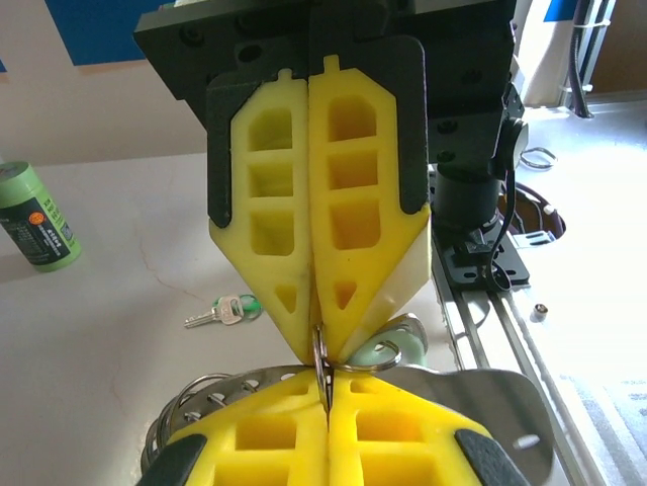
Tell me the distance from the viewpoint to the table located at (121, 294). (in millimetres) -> 385 mm
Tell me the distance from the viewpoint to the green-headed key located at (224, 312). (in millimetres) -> 348 mm
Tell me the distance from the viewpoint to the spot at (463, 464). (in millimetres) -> 57 mm
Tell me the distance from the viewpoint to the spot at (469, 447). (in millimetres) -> 60 mm
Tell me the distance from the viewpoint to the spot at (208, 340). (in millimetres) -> 331 mm
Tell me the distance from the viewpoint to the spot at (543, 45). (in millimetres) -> 594 mm
